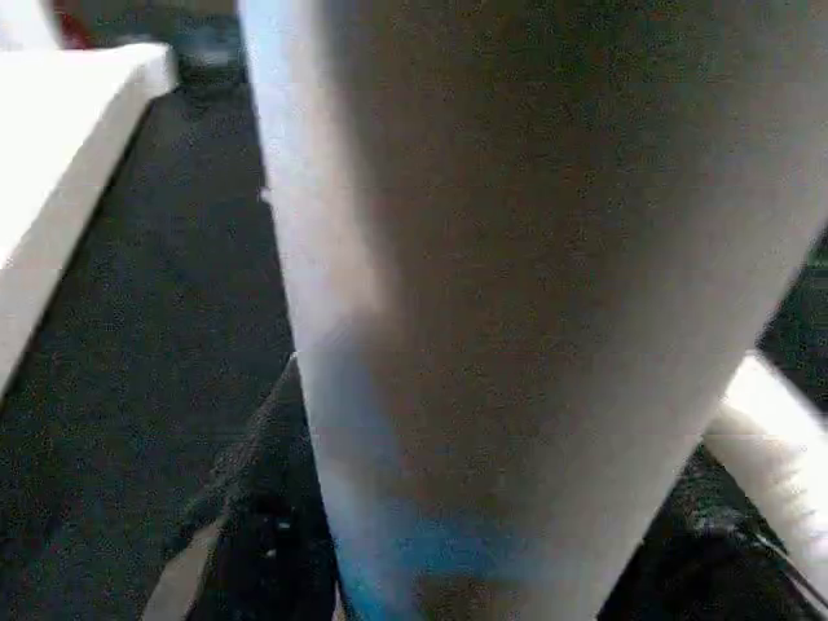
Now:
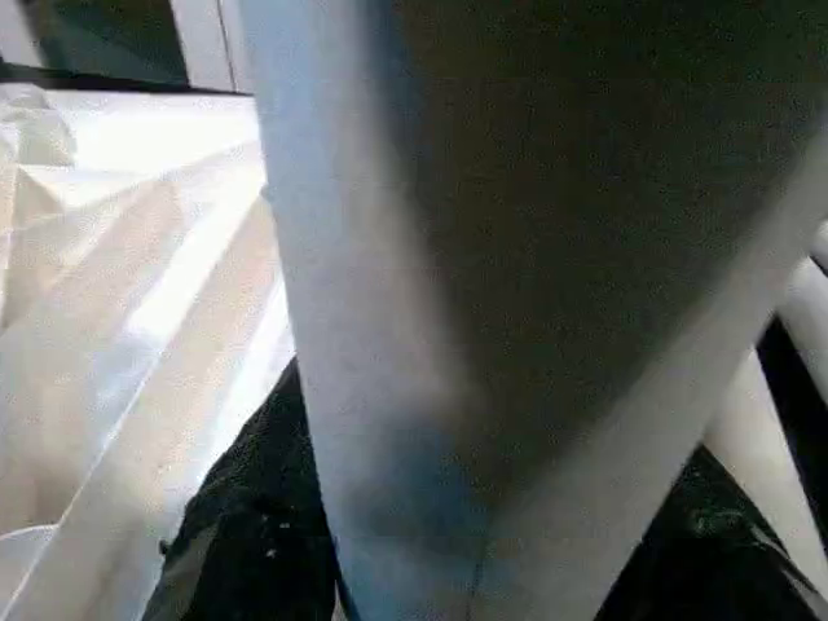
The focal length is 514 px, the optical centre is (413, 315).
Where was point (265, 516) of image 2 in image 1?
on the gripper
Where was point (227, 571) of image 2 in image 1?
on the gripper
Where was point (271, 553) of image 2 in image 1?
on the gripper
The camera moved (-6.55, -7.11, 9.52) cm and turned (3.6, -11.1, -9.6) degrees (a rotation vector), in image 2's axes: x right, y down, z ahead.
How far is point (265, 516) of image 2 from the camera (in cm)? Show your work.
Same point in image 1: it moves with the camera, so can't triangulate
Depth by eye ≈ 7.0 cm
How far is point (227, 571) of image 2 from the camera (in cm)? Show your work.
Same point in image 1: it moves with the camera, so can't triangulate
Depth by eye ≈ 6.3 cm
